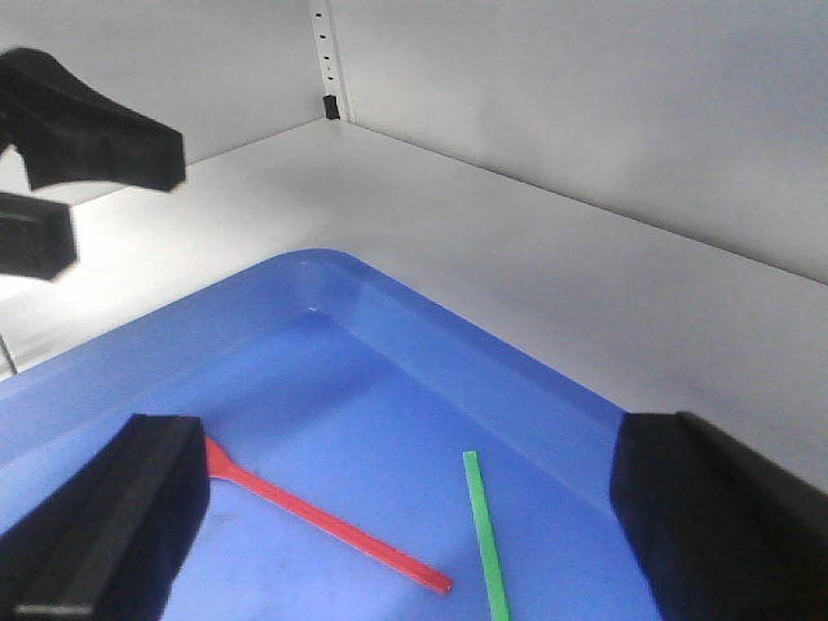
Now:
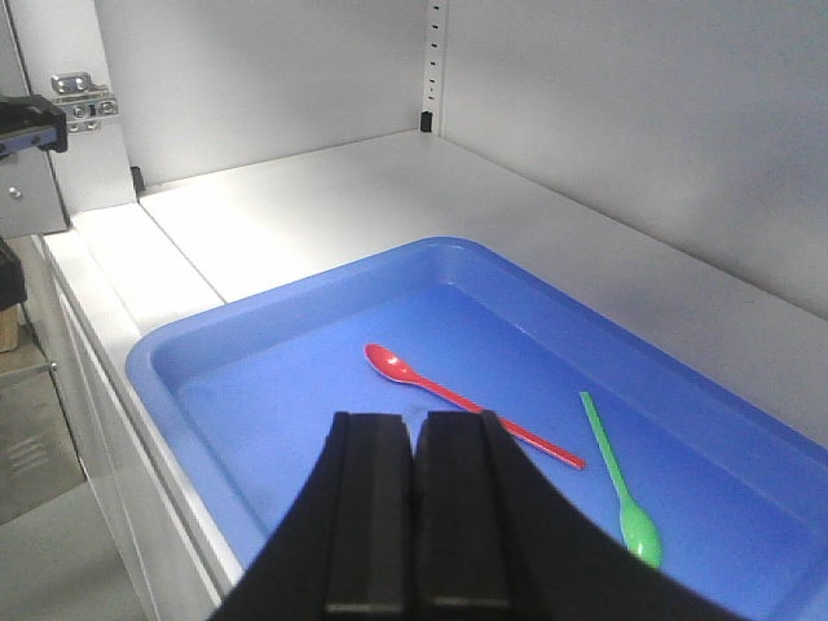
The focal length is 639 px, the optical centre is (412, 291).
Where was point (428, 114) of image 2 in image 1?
[331, 98]
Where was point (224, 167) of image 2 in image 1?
[80, 198]
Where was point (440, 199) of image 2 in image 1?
[337, 199]
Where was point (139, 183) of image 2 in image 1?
out of view
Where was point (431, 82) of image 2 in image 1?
[326, 59]
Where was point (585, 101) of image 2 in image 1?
[489, 50]
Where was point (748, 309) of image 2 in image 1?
[718, 288]
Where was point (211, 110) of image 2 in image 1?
hidden
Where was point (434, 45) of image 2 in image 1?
[318, 15]
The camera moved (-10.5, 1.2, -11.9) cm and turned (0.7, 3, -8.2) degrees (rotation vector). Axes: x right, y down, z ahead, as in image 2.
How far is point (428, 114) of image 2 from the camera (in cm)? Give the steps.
Same point in image 1: (331, 98)
Lens distortion: small
With the camera's turn undone = (331, 98) rotated by (-0.7, -3, 8.2) degrees = (325, 93)
Shift in x = 325 - 428 = -103 px
Pixels from centre = 325 - 412 = -87 px
Depth = (focal length · move right - pixels from centre · move ahead) / shift = (639 · (-10.5) - (-87) · (-11.9)) / (-103) = (-6709.5 - 1035.3) / (-103) = -7744.8 / (-103) = 75.2 cm
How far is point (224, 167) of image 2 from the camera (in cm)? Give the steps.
Same point in image 1: (80, 198)
Lens distortion: small
With the camera's turn undone = (80, 198) rotated by (-0.7, -3, 8.2) degrees = (54, 153)
Shift in x = 54 - 224 = -170 px
Pixels from centre = 54 - 412 = -358 px
Depth = (focal length · move right - pixels from centre · move ahead) / shift = (639 · (-10.5) - (-358) · (-11.9)) / (-170) = (-6709.5 - 4260.2) / (-170) = -10969.7 / (-170) = 64.5 cm
